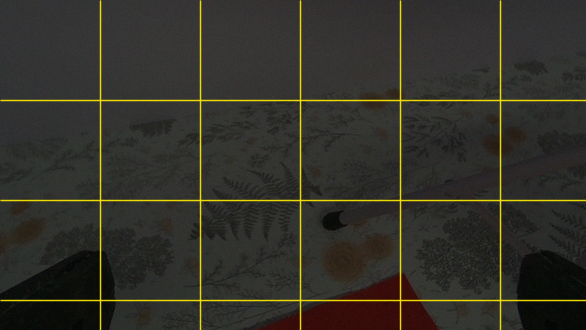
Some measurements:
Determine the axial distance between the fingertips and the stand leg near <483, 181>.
22.3 cm
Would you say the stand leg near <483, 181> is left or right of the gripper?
right
